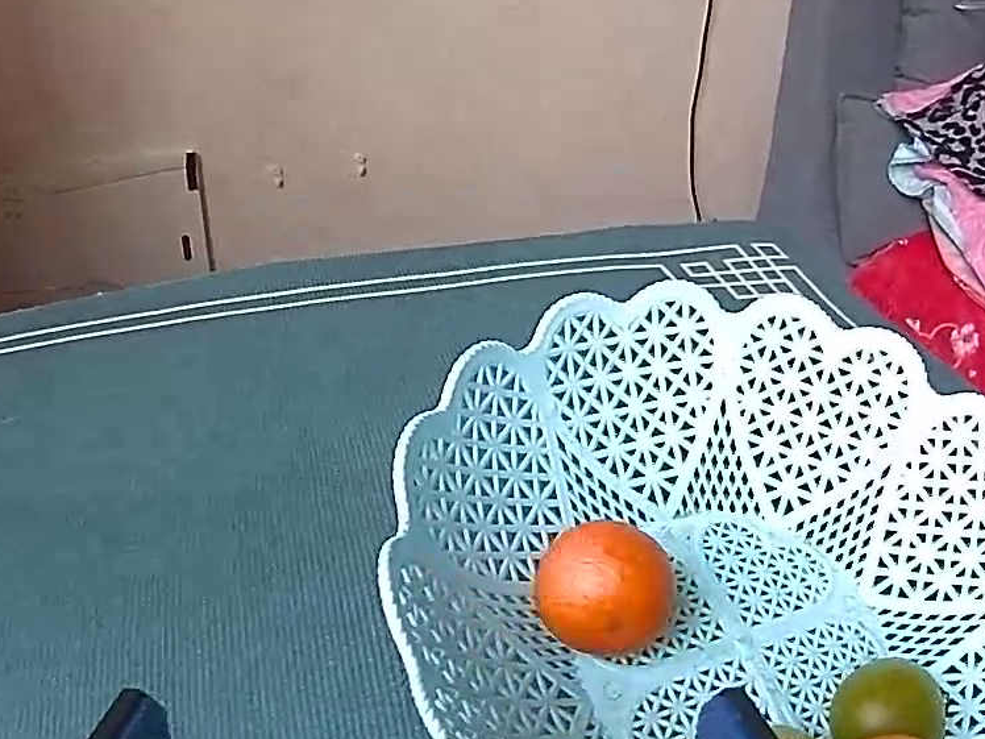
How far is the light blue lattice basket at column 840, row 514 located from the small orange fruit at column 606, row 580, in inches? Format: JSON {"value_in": 4.3}
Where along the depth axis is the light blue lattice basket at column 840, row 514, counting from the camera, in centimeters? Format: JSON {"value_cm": 25.8}
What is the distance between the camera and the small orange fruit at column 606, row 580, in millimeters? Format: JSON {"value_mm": 210}
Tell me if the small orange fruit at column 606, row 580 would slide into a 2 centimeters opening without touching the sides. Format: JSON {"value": false}
